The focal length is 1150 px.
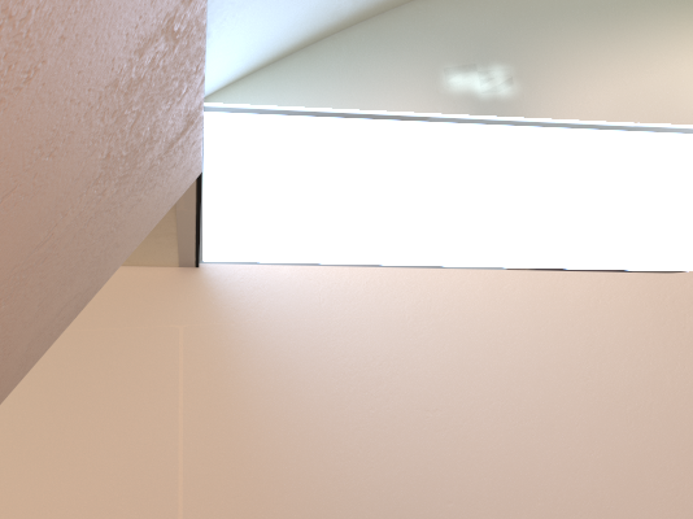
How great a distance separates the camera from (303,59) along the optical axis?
14.4 feet

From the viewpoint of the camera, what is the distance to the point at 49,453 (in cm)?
390

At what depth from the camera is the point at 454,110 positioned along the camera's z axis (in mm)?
4411

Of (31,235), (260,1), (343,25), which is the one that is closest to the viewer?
(31,235)

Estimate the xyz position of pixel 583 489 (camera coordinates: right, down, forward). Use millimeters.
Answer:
(867, 841, 4115)

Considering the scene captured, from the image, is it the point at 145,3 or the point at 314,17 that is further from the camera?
the point at 314,17

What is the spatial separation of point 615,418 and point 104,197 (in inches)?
127

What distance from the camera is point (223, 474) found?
3963 millimetres

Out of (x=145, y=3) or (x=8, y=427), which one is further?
(x=8, y=427)

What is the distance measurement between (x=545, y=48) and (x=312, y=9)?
1.00 meters

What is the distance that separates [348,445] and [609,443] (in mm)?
975

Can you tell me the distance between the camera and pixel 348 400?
4.07 meters

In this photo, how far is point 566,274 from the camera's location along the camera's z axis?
4.30 metres

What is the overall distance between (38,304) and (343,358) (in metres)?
2.78

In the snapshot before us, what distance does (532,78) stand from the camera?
14.7 ft

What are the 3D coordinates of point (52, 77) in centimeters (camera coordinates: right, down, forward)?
(-22, -14, 91)

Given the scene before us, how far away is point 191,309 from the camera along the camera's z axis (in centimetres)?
408

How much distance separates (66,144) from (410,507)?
316cm

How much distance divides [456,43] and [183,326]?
4.96 feet

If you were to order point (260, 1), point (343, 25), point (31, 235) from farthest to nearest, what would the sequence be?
point (343, 25) > point (260, 1) > point (31, 235)

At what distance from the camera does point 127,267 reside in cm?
409

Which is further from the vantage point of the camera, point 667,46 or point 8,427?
point 667,46

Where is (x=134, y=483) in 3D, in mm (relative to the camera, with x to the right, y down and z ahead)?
(-724, 764, 3916)
